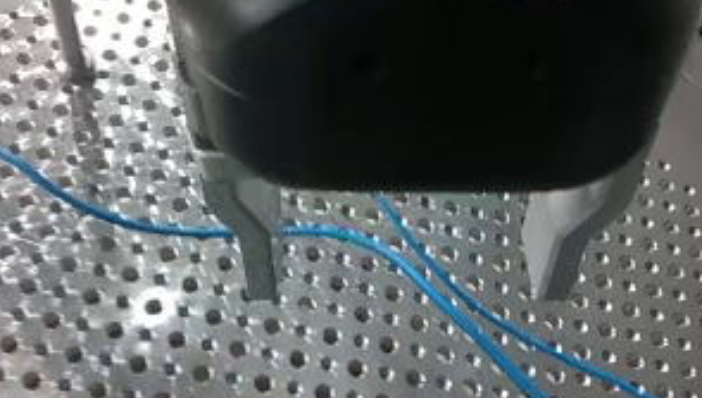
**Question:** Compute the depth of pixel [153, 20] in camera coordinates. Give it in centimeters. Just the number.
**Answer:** 42.5

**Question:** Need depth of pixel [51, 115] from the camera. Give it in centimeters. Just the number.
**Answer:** 38.3

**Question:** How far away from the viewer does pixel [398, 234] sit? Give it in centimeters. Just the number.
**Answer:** 38.0

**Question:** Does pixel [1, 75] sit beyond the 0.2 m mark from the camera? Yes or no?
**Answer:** Yes

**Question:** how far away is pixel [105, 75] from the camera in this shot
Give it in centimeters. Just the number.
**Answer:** 40.1

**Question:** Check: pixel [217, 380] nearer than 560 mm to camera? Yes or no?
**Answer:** Yes

